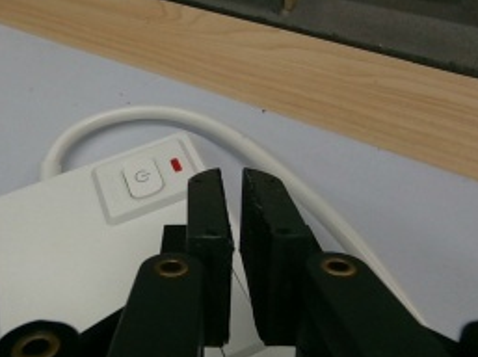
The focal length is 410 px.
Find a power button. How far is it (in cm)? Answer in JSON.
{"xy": [140, 171], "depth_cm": 15.7}
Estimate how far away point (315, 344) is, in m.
0.07
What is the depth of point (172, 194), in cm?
15.1
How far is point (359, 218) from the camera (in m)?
0.17
